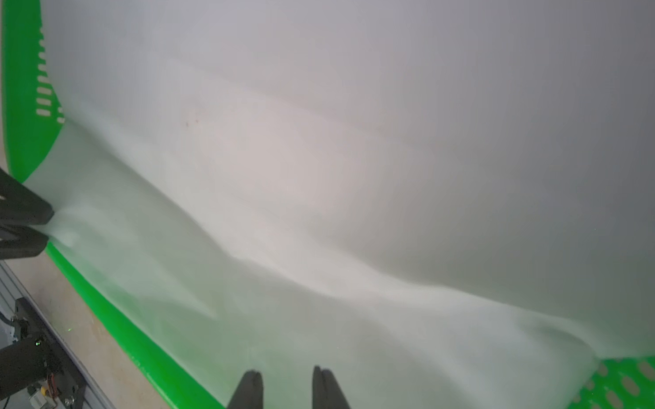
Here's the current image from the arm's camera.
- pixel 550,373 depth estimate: 12 cm
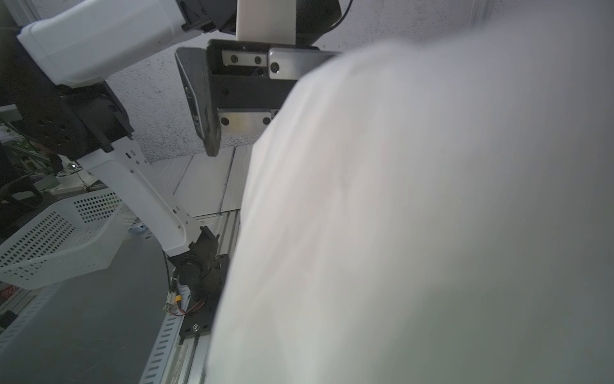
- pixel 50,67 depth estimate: 24 cm
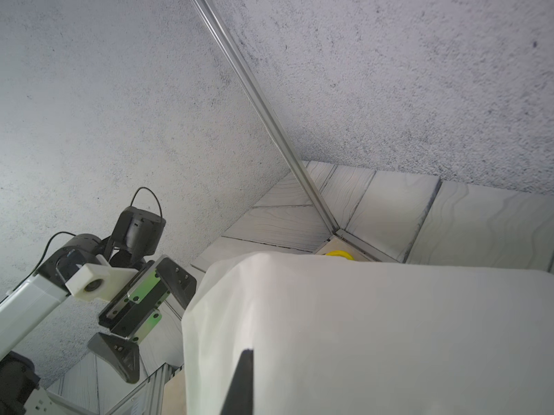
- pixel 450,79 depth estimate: 27 cm
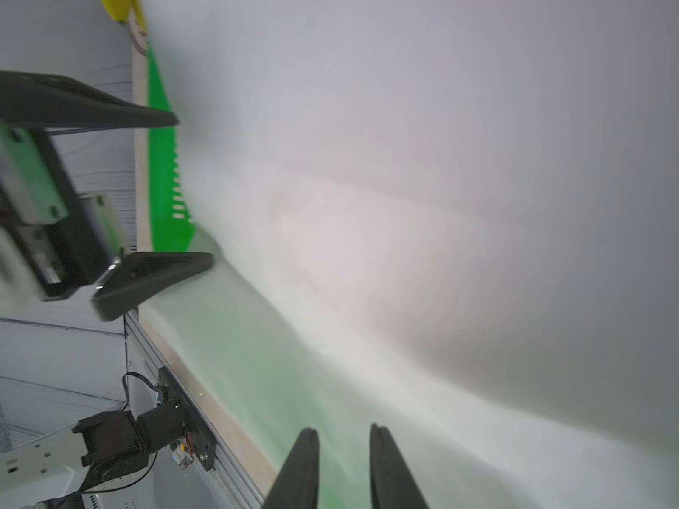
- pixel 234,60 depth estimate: 12 cm
